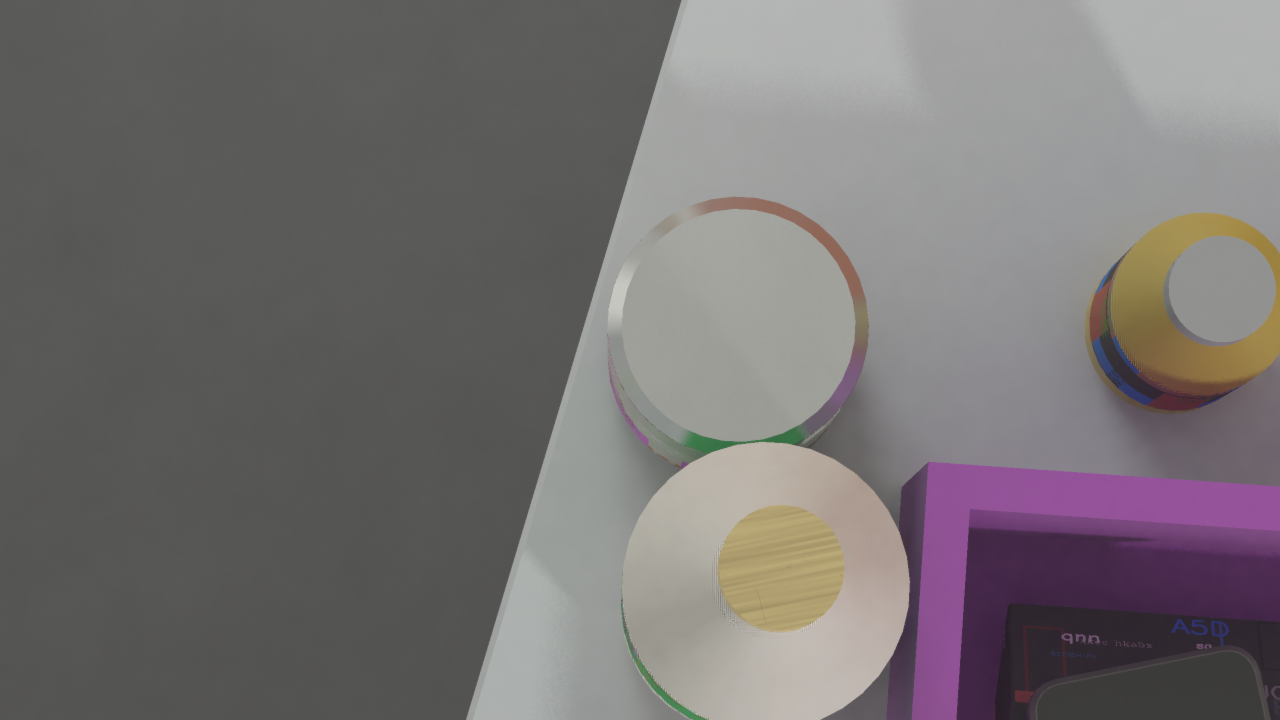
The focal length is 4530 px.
Now determine: the can near (734,330) or point (369,612), which is farther from the camera?
[a] point (369,612)
[b] the can near (734,330)
Answer:
a
Distance from camera: which is greater, the bottle near (763,586) or point (302,254)?
[a] the bottle near (763,586)
[b] point (302,254)
Answer:
b
Estimate the distance that separates the bottle near (763,586) and the can near (734,330).
[a] 1.4 metres
[b] 0.2 metres
[c] 0.8 metres
[d] 0.4 metres
Answer:
b
What's the camera depth reading for point (1021,629)?
[a] 1.3 metres
[b] 0.6 metres
Answer:
a
what is the distance from camera to point (576,330) minus the distance to point (1016,601)
[a] 0.4 metres
[b] 0.6 metres
[c] 0.9 metres
[d] 1.4 metres
Answer:
b
What's the depth to point (1151,328)?
[a] 0.5 metres
[b] 0.8 metres
[c] 2.0 metres
[d] 1.3 metres
Answer:
d
Distance of point (1014,646) from the lens?
[a] 1.3 metres
[b] 1.0 metres
[c] 1.9 metres
Answer:
a
